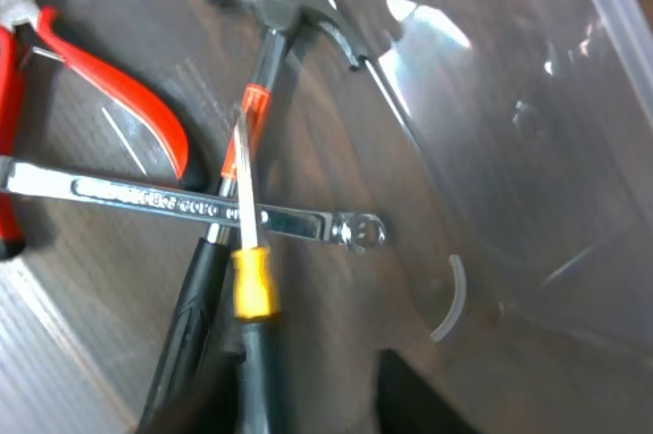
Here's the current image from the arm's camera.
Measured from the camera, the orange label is 6.3 inches away.
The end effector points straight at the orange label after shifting 0.6 inches left and 1.9 inches up.
